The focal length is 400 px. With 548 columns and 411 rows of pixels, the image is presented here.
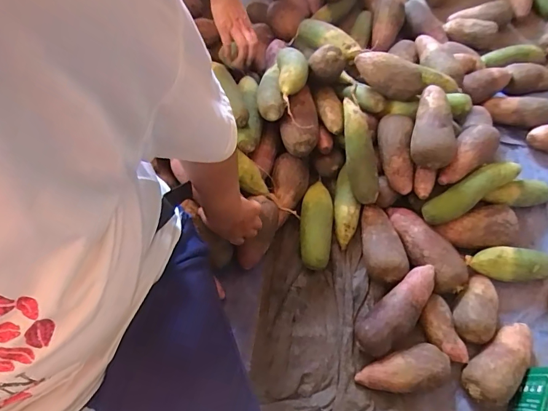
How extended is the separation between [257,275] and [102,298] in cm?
54.8

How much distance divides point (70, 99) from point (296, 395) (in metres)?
0.659

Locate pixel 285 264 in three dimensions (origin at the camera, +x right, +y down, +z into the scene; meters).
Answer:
(0.024, 0.119, 0.803)

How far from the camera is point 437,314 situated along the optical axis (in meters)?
0.731

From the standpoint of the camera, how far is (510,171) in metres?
0.787

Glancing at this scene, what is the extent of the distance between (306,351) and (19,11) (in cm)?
70.7

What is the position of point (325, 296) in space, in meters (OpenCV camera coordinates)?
(0.100, 0.177, 0.781)

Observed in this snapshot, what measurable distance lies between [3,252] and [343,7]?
1133 millimetres

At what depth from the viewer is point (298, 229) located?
2.746 ft

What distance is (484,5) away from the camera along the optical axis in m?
1.114

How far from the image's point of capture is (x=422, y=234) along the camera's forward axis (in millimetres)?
783

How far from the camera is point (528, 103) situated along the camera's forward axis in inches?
36.11

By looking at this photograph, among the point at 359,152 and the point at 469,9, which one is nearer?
the point at 359,152

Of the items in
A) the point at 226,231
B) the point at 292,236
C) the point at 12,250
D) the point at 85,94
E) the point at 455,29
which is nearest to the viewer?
the point at 85,94

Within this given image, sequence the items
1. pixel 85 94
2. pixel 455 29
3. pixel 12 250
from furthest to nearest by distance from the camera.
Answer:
pixel 455 29, pixel 12 250, pixel 85 94

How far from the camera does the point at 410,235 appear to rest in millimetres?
791

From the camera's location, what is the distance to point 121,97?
7.64 inches

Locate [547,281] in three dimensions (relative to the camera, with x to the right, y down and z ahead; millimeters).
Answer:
(541, 150, 791)

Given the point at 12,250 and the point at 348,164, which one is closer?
the point at 12,250

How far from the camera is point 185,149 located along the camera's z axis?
321 mm

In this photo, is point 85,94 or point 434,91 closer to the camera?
point 85,94

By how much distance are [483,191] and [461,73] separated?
306 mm

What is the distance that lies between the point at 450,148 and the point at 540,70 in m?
0.488
